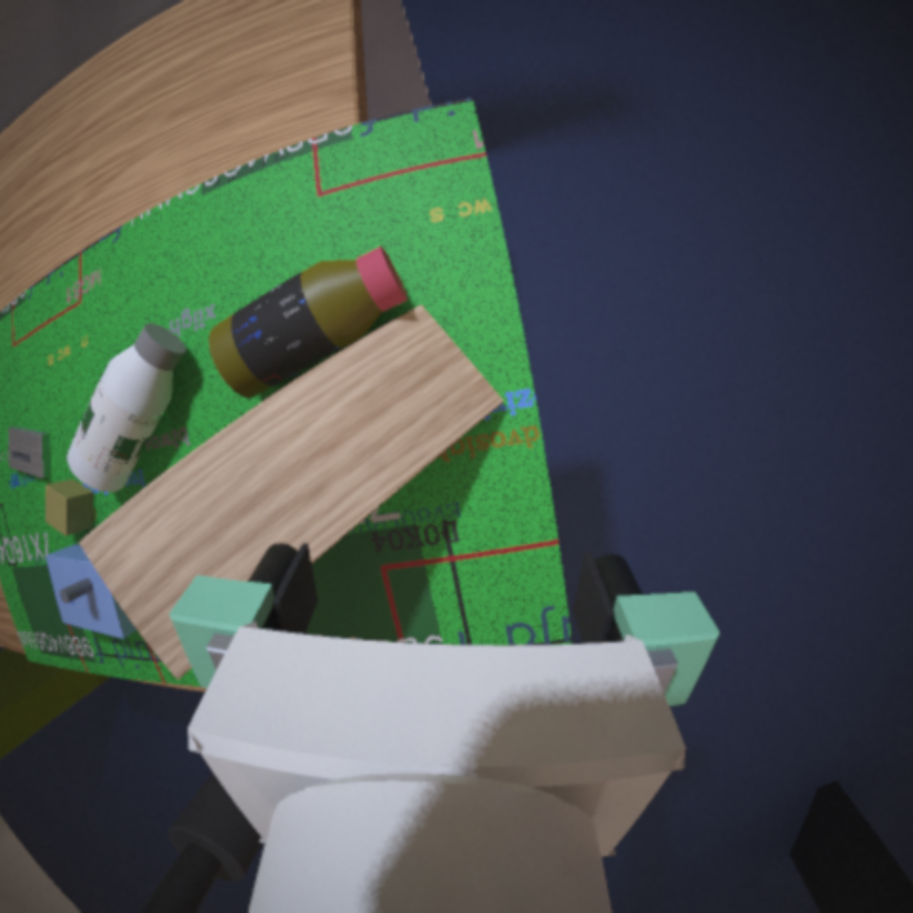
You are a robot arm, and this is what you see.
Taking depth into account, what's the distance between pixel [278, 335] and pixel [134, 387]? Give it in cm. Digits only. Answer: 10.1
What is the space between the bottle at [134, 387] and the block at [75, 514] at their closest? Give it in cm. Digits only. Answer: 4.0
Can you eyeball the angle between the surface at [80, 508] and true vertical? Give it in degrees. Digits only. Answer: 0
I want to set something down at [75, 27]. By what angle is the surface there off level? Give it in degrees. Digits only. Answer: 90
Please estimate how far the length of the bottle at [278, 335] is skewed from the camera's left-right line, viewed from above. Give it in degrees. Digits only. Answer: 24
